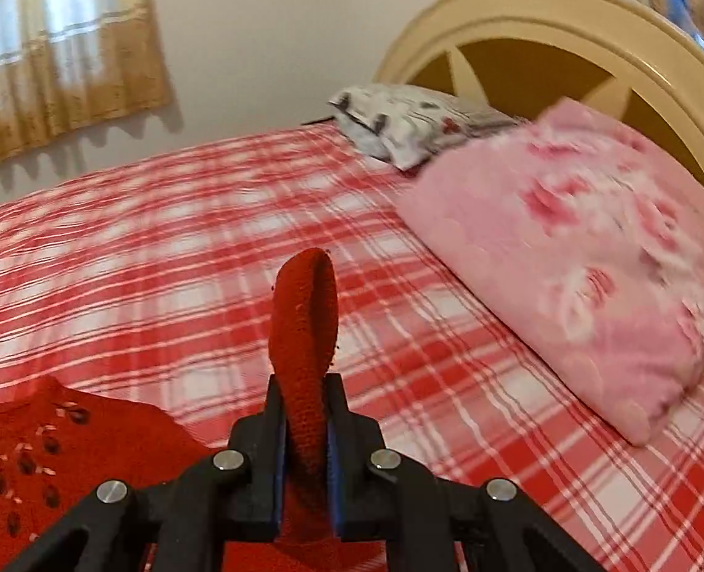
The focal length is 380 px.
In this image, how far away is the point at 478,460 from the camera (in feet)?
1.023

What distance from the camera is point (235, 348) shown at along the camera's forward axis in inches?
17.24

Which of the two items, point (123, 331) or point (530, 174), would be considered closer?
point (123, 331)

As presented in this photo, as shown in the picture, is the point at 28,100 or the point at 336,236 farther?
the point at 28,100

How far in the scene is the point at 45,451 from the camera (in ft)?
0.922

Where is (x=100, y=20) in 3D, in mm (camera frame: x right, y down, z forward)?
(-1209, -1373, 1245)

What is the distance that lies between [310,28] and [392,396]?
2084 millimetres

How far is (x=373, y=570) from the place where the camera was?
229mm

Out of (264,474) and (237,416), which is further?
(237,416)

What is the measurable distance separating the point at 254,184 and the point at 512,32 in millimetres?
799

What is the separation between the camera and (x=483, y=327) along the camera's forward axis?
0.461 meters

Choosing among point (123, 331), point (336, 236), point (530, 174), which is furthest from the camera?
point (336, 236)

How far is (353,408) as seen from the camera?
1.209 ft

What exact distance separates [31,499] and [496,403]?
0.494m

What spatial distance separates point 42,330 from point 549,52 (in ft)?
3.887

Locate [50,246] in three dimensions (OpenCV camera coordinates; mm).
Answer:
(-684, -93, 663)

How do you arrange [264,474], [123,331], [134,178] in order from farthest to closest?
[134,178]
[123,331]
[264,474]

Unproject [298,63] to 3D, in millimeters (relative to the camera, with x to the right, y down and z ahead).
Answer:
(-260, -1247, 1852)

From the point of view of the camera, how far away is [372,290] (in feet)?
1.712

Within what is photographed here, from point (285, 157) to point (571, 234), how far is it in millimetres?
813

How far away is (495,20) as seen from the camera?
0.803 meters

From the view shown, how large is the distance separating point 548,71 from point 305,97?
156.2 centimetres

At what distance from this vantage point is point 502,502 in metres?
0.060
